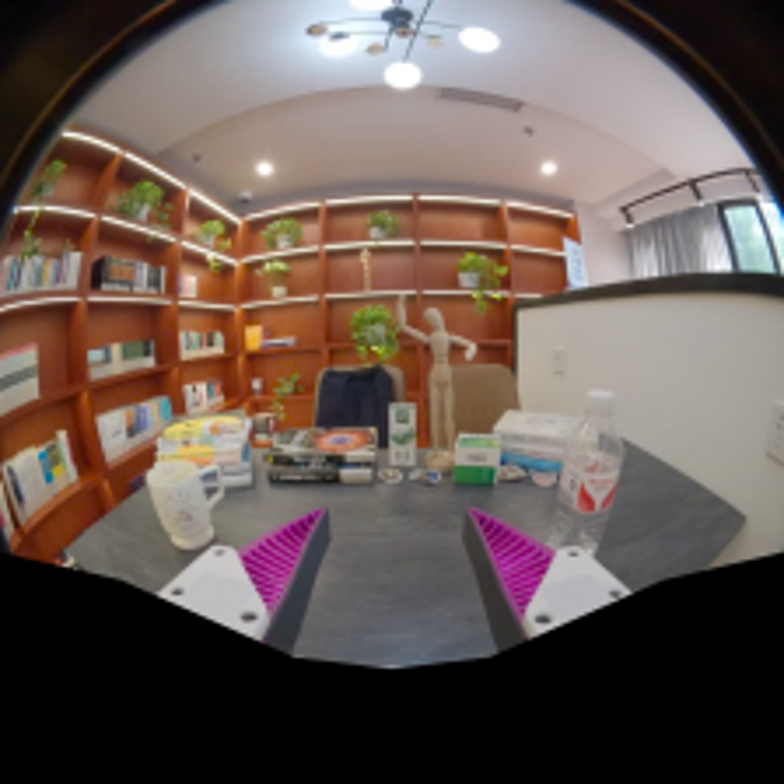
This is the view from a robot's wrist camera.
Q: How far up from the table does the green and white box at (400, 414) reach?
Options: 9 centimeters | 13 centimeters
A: 13 centimeters
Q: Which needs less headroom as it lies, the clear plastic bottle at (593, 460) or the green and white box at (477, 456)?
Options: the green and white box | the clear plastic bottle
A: the green and white box
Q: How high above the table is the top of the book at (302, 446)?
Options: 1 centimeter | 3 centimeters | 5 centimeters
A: 5 centimeters
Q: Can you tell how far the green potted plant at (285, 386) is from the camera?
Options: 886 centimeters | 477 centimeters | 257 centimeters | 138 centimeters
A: 257 centimeters
